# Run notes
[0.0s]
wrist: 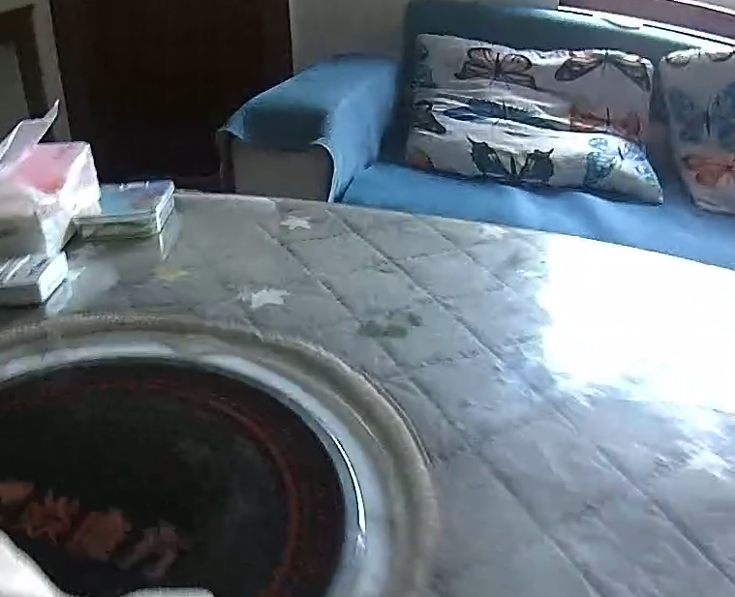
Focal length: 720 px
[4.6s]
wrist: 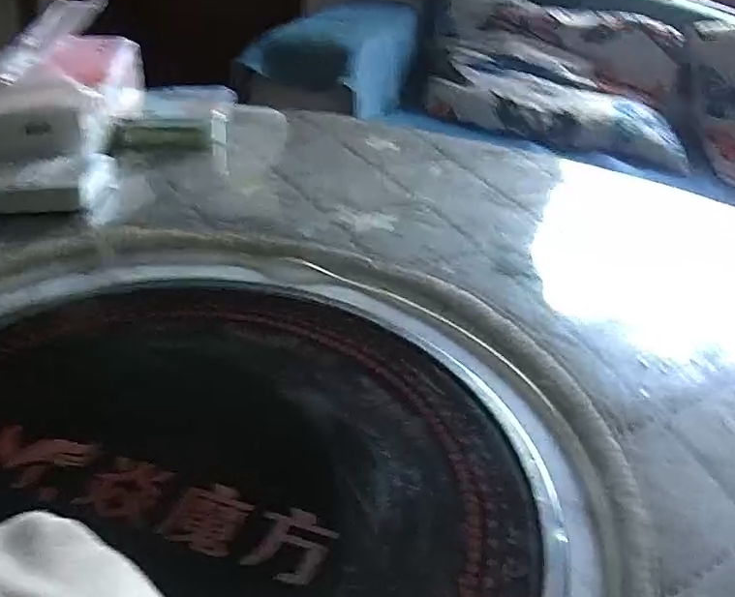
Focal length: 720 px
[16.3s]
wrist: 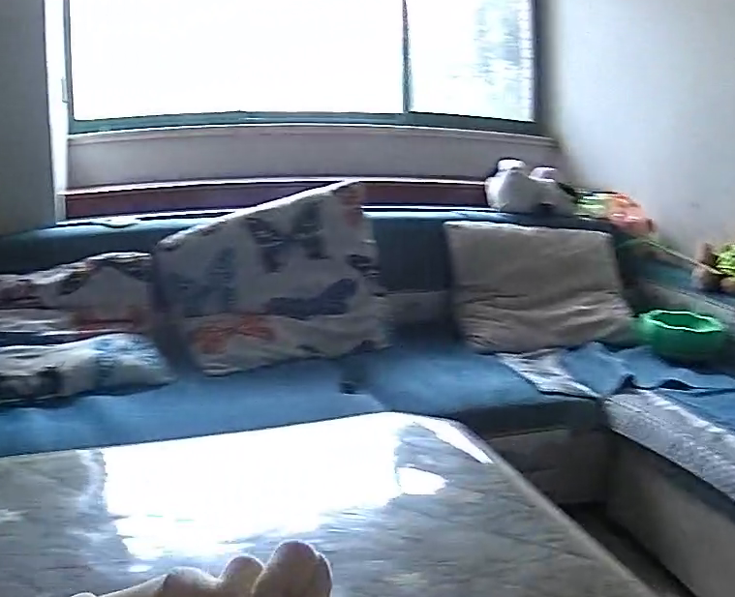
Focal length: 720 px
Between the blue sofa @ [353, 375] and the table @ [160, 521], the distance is 135 cm.
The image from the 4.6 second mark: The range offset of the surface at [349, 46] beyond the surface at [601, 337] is 100 cm.
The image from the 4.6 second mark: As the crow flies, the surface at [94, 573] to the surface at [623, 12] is 186 cm.
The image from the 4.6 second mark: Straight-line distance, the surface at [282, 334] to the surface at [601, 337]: 13 cm.
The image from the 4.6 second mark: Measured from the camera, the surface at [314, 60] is 125 cm away.
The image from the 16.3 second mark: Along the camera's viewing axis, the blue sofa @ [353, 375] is 179 cm out.
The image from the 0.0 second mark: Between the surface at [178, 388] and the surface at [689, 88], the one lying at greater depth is the surface at [689, 88].
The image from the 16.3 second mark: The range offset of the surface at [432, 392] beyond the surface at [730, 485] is 36 cm.
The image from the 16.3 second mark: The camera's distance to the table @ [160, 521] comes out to 45 cm.
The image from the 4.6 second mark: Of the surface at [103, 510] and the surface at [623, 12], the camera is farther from the surface at [623, 12].
